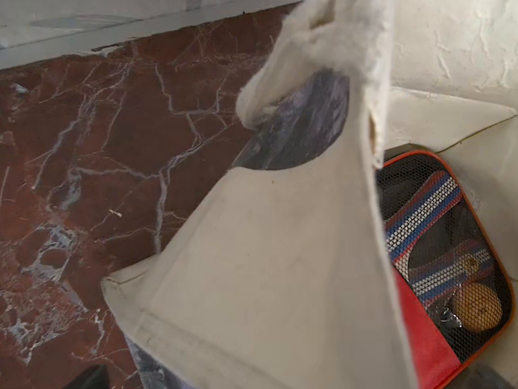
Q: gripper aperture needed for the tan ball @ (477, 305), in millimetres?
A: 39 millimetres
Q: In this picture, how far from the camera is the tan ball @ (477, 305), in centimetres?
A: 31.4 centimetres
